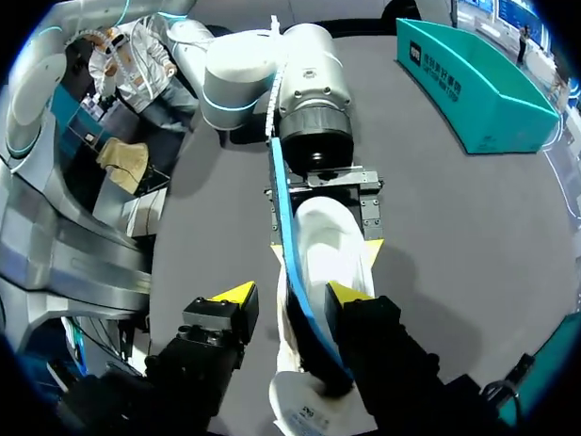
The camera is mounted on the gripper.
* **farther from camera (the surface at 140,200 vs the surface at 198,144):** The surface at 140,200
* **distance from camera to the surface at 335,103:** 20.3 cm
* **the surface at 156,220 or the surface at 267,358 farther away:** The surface at 156,220
